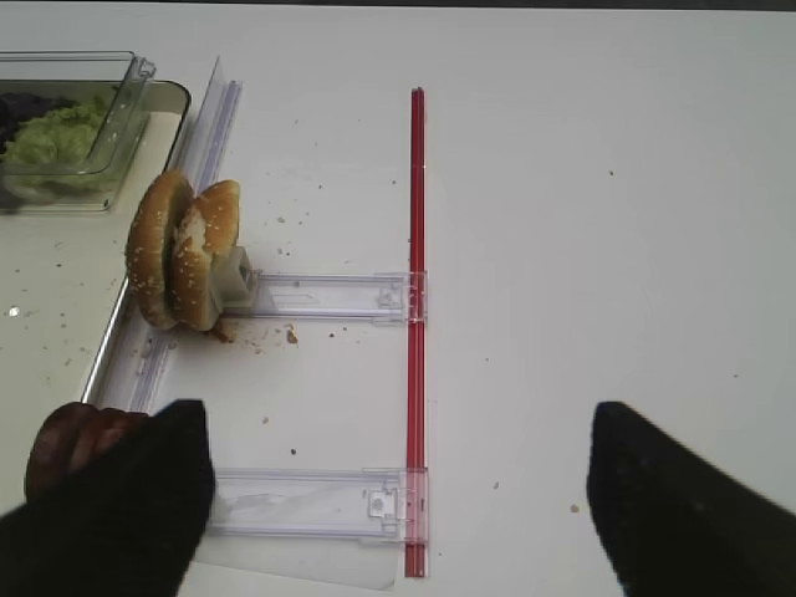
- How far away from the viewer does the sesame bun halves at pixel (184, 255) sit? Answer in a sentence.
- The distance between the lens and the sesame bun halves at pixel (184, 255) is 33.1 cm.
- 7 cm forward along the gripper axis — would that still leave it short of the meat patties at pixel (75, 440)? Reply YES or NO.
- YES
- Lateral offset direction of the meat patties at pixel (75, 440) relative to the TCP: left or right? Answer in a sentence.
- Measured against the claw, the meat patties at pixel (75, 440) lie left.
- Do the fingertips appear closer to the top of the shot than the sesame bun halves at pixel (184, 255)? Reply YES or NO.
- NO.
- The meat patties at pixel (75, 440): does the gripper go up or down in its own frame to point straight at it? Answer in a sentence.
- In the gripper frame, pointing straight at the meat patties at pixel (75, 440) requires the gripper to move down.
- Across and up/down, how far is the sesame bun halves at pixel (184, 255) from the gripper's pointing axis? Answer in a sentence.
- The alignment correction needed for the sesame bun halves at pixel (184, 255) in the gripper's frame is 11.6 cm left and 3.5 cm down.
